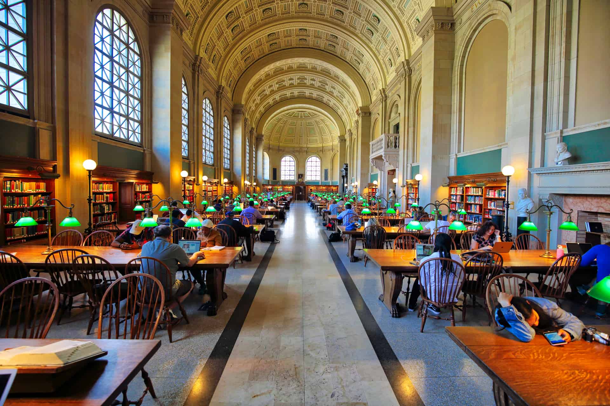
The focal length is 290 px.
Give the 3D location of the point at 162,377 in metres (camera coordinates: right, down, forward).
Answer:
(-1.30, 1.59, 2.68)

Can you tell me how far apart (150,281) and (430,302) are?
3.35m

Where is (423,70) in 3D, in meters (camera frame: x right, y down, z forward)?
(5.13, -5.73, 12.68)

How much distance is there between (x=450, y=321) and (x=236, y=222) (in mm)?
4810

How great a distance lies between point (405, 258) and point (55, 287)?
158 inches

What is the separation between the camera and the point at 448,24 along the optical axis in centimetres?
1153

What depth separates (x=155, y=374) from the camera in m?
2.71

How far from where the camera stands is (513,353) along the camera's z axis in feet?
6.05

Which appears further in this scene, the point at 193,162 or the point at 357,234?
the point at 193,162

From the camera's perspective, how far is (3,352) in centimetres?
140

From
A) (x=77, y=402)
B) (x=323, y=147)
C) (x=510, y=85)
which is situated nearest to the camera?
(x=77, y=402)

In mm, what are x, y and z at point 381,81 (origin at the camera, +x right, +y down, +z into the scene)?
(5266, -8453, 20297)

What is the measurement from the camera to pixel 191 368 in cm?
283

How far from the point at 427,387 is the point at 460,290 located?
1.40 metres

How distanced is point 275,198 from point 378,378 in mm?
21164

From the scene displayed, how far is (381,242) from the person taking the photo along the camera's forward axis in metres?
6.67

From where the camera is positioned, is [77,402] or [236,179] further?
[236,179]

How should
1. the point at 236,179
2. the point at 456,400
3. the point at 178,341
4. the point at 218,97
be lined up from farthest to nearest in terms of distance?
the point at 236,179 → the point at 218,97 → the point at 178,341 → the point at 456,400

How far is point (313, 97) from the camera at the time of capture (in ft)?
112

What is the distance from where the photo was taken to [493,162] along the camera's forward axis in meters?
9.17

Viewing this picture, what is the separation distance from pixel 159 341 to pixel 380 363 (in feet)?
6.94

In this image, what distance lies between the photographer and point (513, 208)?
7.82 metres

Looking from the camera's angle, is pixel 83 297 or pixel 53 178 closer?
pixel 83 297
